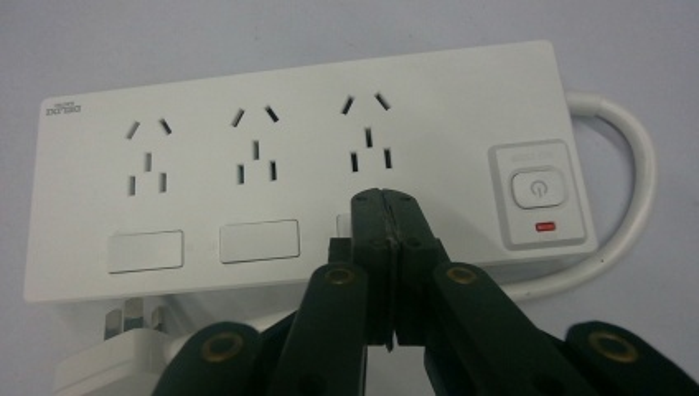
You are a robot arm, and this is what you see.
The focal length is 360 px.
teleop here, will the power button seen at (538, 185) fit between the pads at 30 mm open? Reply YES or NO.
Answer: YES.
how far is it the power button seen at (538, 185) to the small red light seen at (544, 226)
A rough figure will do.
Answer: 15 mm.
